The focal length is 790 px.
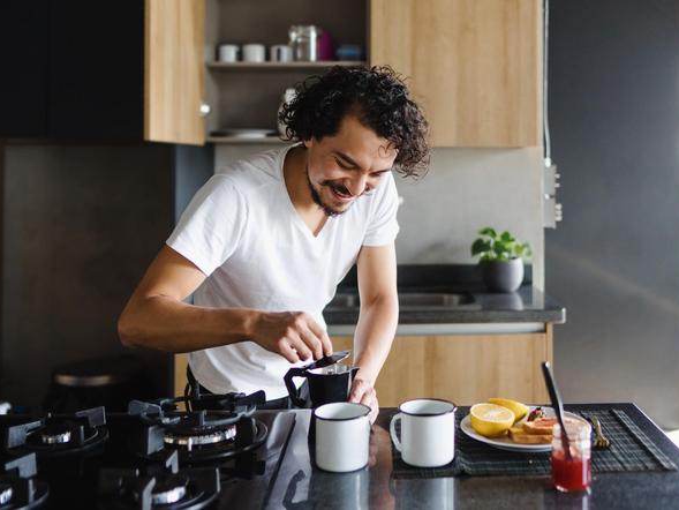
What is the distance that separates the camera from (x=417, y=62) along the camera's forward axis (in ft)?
10.2

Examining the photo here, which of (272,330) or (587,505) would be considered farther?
(272,330)

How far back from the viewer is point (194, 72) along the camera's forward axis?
3.11 meters

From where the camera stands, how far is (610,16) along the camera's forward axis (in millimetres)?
3978

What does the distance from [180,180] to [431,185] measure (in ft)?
3.64

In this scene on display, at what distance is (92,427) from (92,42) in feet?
5.64

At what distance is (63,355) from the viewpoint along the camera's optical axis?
11.3 ft

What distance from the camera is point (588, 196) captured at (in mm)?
4069

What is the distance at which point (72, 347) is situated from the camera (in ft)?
11.3

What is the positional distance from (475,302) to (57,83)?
1.71 m

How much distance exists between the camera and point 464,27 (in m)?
3.11

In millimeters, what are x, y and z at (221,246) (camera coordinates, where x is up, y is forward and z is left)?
(19, 1712, 255)

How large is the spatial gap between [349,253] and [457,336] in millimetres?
996

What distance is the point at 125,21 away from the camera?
2678mm

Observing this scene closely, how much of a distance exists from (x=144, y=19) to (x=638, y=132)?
8.45 feet

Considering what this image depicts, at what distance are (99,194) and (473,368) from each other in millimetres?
1735

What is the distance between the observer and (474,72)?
3.12 m

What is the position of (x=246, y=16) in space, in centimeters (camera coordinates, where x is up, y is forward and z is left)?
(105, 349, 41)

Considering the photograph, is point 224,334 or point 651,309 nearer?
point 224,334

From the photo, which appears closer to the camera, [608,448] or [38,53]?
[608,448]

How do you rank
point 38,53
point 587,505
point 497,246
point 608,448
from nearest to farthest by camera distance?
point 587,505 < point 608,448 < point 38,53 < point 497,246

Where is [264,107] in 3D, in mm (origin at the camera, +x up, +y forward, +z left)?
(650, 3497, 332)

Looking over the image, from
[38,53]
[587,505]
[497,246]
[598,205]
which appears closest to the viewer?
[587,505]
